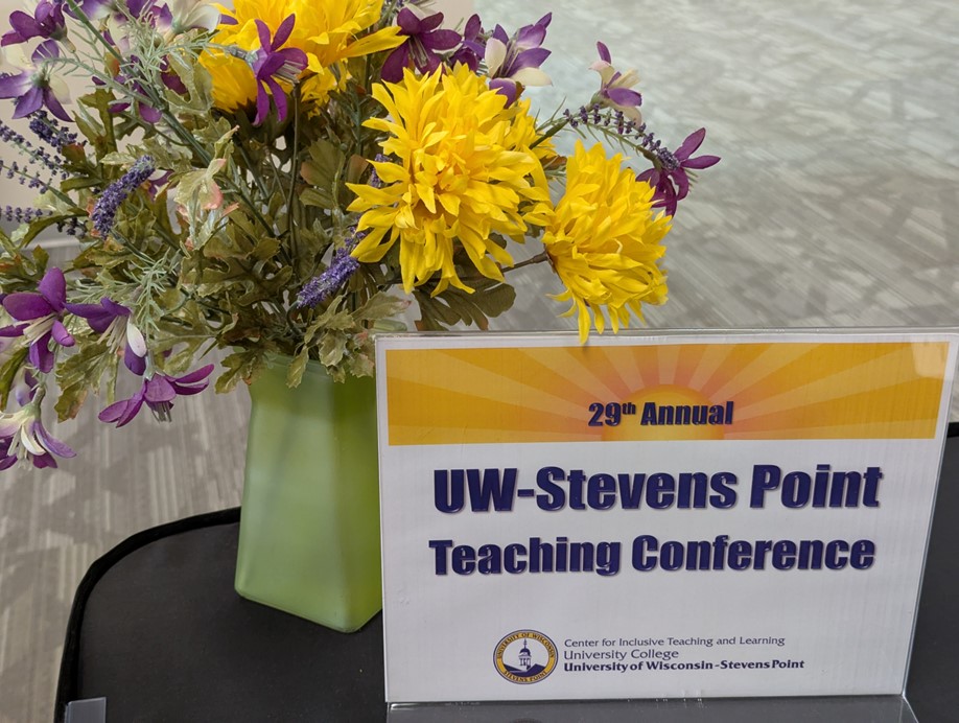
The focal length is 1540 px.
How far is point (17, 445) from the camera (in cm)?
79.0
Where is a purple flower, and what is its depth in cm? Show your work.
Pixel: (157, 396)
Edges: (100, 420), (212, 370)
Apparent span = sqrt((212 - 100)^2 + (420 - 370)^2) = 123 px
True span ≈ 6.0 cm
Distance from the camera = focal length * true span / apparent span = 1540 * 6.0 / 123 = 75.1 cm
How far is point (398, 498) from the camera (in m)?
0.823
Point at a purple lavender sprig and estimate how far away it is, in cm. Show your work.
Pixel: (622, 131)
Edges: (566, 109), (675, 159)
Apparent span = sqrt((675 - 566)^2 + (159 - 109)^2) = 120 px
True span ≈ 6.6 cm
Distance from the camera = focal length * true span / apparent span = 1540 * 6.6 / 120 = 84.7 cm
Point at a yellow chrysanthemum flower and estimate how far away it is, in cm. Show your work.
Pixel: (449, 177)
Edges: (422, 283), (468, 68)
Apparent span = sqrt((468 - 422)^2 + (283 - 68)^2) = 220 px
True span ≈ 10.5 cm
Distance from the camera = focal length * true span / apparent span = 1540 * 10.5 / 220 = 73.5 cm
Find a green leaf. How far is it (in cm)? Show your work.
Pixel: (465, 306)
Edges: (417, 322), (515, 296)
Apparent span = sqrt((515 - 417)^2 + (322 - 296)^2) = 101 px
True span ≈ 5.5 cm
Distance from the camera = focal length * true span / apparent span = 1540 * 5.5 / 101 = 83.9 cm
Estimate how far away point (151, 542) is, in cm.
102.8
